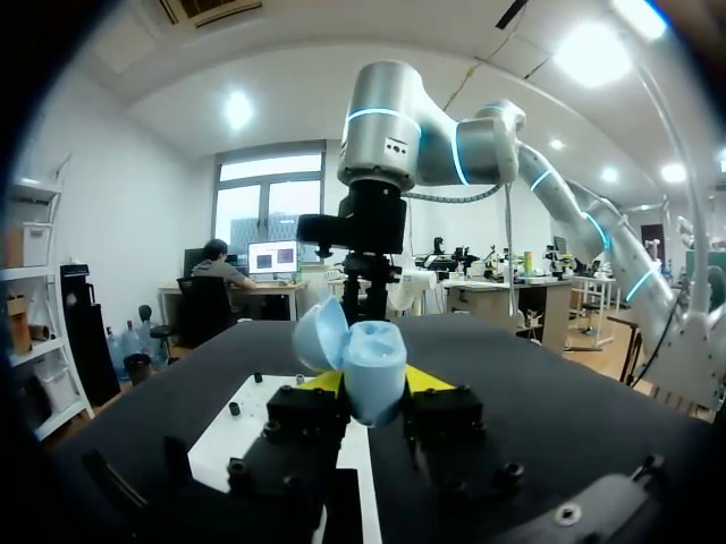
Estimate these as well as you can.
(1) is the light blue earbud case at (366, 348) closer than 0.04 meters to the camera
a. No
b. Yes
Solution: a
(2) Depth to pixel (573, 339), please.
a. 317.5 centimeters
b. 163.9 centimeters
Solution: b
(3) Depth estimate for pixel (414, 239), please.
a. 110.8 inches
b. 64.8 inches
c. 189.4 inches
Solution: a
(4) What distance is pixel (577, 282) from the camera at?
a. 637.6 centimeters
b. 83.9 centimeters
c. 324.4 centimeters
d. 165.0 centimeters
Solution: d
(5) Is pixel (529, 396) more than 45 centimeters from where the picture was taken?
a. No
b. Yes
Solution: a
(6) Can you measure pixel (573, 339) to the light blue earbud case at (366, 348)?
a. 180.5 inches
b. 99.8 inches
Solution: b
